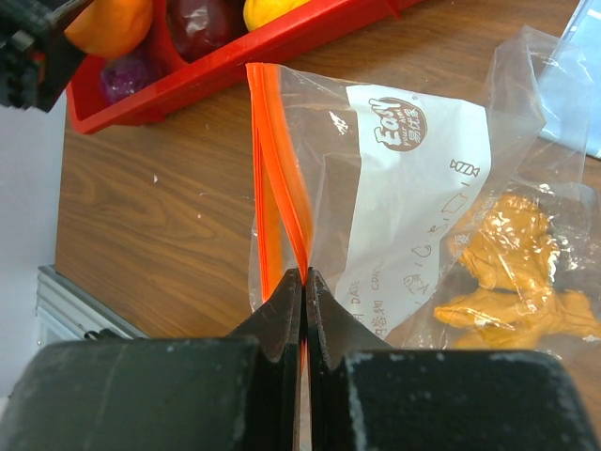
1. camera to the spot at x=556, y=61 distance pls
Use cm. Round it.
25
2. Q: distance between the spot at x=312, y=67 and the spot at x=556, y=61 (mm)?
195
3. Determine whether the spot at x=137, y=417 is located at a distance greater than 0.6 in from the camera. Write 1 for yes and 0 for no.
1
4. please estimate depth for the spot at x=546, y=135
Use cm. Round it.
25
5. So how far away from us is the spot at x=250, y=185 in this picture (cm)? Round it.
40
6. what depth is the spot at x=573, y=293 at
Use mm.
246
